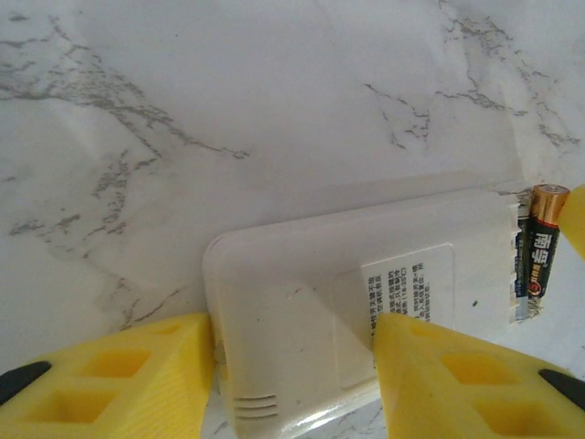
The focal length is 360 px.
Which way along the left-right axis of the frame is the battery at (539,242) from the hand?
Options: right | left
right

What is the camera-frame offset (left/right, up/down, forward/back) of the battery at (539,242) relative to the face-down remote control at (302,293)?
Options: left 8.2 cm, up 0.9 cm and forward 3.7 cm | right 8.2 cm, up 0.9 cm and forward 3.7 cm
right 8.2 cm, up 0.9 cm and forward 3.7 cm

relative to the face-down remote control at (302,293), is the white label at (411,278) left or right in the picture?
Options: right | left
right

To move away from the white label at (411,278), should the gripper go up or down in the image?
Options: down | up
down

